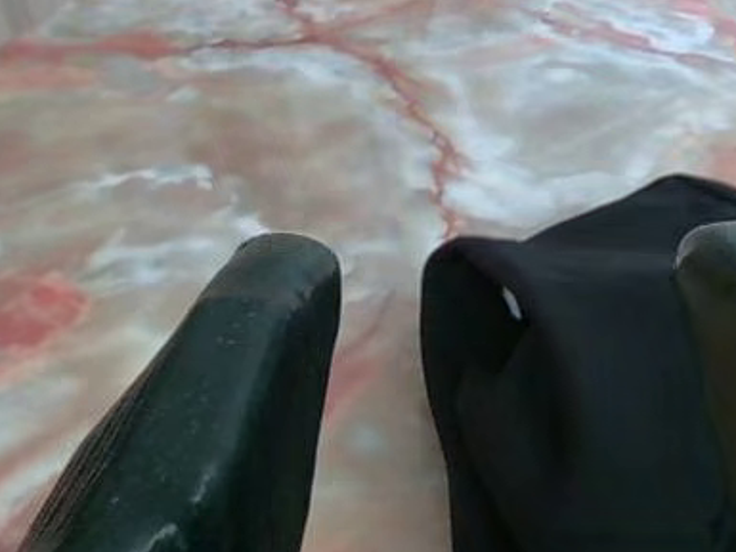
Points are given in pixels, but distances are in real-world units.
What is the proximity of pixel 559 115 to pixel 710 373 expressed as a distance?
344 millimetres

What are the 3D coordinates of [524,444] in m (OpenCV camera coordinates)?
(0.036, 0.039, 0.179)

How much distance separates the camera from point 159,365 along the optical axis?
7.3 cm

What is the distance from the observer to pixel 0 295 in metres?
0.311

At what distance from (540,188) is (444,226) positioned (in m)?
0.055

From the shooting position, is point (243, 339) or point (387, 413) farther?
point (387, 413)

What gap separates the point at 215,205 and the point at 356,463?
0.160 metres

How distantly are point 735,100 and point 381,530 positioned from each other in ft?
1.125

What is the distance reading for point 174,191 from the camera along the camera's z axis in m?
0.365

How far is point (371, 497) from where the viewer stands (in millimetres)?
227

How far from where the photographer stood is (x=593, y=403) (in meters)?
0.172

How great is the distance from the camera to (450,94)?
17.37 inches

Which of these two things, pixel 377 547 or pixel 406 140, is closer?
pixel 377 547

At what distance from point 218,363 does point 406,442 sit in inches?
7.00

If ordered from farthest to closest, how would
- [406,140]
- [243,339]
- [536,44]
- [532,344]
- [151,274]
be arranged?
1. [536,44]
2. [406,140]
3. [151,274]
4. [532,344]
5. [243,339]

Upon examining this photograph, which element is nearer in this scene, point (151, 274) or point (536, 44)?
point (151, 274)

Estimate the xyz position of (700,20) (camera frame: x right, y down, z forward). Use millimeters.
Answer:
(245, -189, 539)

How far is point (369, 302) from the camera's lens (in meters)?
0.294

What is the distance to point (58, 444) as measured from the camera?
9.88 inches

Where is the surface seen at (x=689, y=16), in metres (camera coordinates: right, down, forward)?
(0.240, -0.195, 0.547)

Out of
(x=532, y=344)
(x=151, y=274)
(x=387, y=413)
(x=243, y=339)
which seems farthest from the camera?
(x=151, y=274)

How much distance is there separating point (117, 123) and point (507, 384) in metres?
0.306

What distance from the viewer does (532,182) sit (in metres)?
0.358
